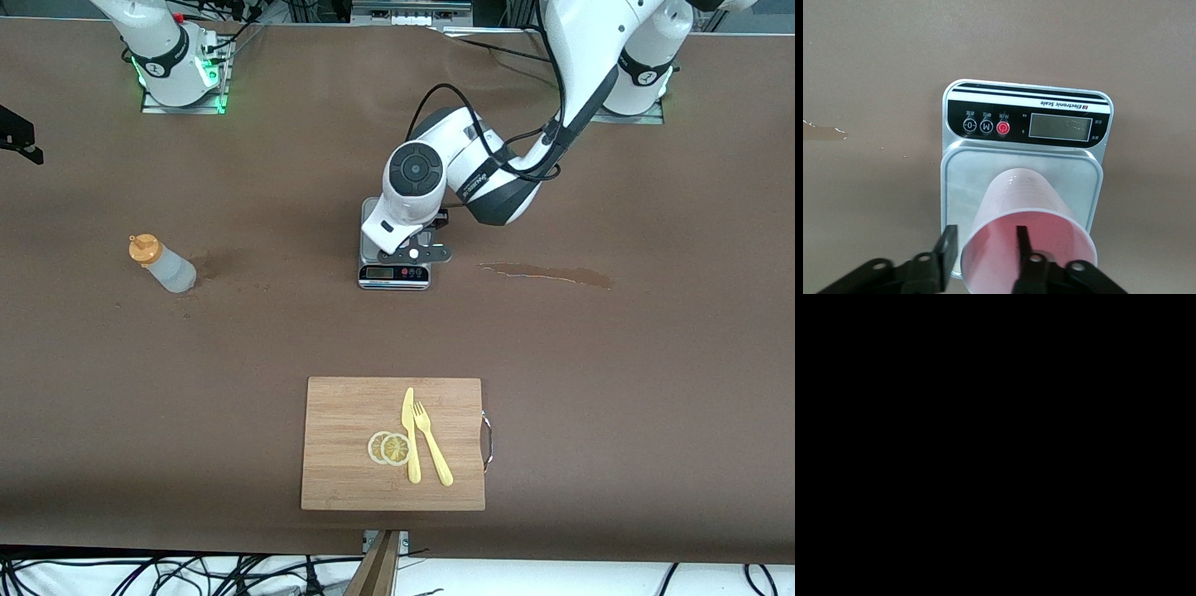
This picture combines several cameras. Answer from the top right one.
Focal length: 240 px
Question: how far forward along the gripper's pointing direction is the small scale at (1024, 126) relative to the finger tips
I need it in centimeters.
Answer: Roughly 5.3 cm

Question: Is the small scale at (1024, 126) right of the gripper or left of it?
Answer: Right

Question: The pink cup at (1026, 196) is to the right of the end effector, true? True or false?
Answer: True

